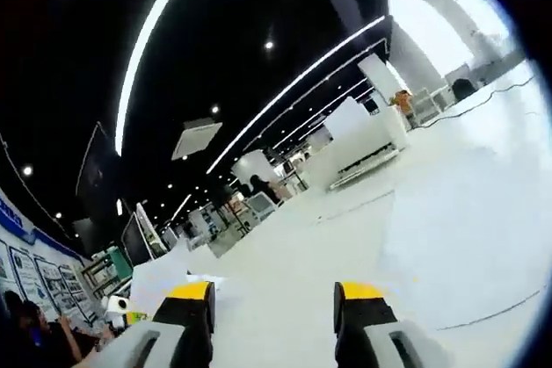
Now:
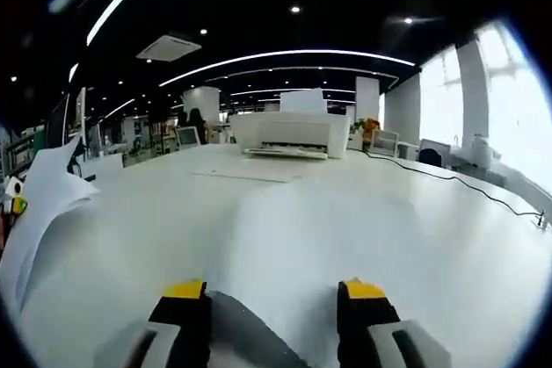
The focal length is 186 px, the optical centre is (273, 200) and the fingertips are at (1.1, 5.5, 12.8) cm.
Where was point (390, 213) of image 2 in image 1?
[479, 161]
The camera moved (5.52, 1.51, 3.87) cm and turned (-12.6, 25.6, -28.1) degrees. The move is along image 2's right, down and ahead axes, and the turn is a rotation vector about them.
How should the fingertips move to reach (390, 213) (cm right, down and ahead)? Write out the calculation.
Same point in image 1: (479, 161)
Lens distortion: too large to triangulate
Estimated depth: about 21.6 cm
Right of the camera: about 16.0 cm
Down from the camera: about 1.9 cm
From the fingertips = (right, down, depth) - fingertips = (16.0, 1.9, 21.6) - (1.1, 5.5, 12.8) = (14.9, -3.6, 8.8) cm
Would the fingertips close on that exact spot? no
